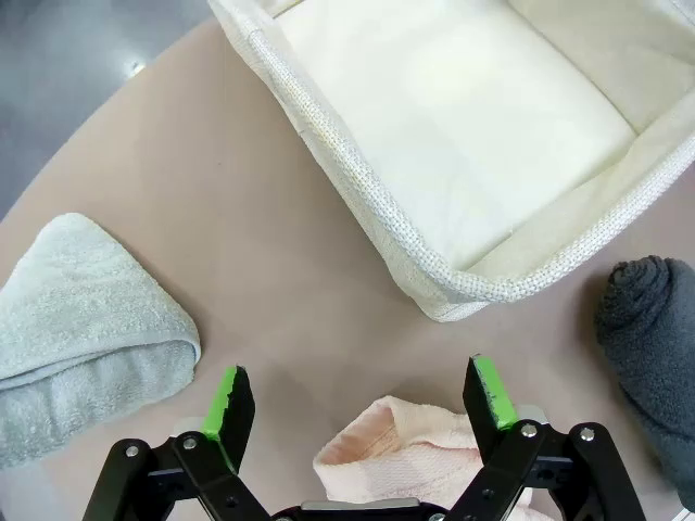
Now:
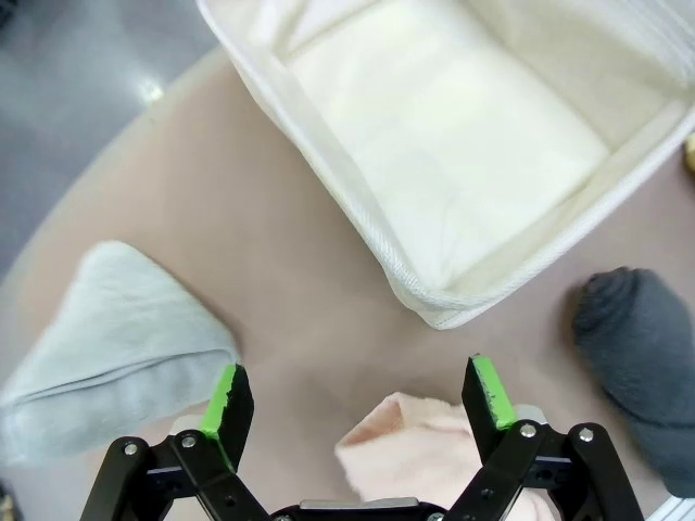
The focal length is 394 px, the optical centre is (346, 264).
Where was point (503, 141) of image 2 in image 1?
[516, 110]
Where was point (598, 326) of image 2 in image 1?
[629, 323]
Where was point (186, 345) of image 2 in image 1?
[136, 335]
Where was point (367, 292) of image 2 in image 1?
[355, 277]
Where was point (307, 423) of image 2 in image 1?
[282, 430]
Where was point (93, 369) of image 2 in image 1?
[18, 363]
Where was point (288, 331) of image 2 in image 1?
[260, 321]
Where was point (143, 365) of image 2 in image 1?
[82, 359]
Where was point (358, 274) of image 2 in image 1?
[345, 255]
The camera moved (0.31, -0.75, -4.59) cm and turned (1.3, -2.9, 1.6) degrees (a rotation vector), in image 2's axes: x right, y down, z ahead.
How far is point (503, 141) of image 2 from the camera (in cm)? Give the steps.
Match in image 1: (516, 110)
Lens distortion: too large to triangulate
Depth ~ 27.9 cm
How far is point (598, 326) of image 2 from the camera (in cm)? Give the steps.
Match in image 1: (629, 323)
Lens distortion: too large to triangulate
Depth ~ 20.4 cm
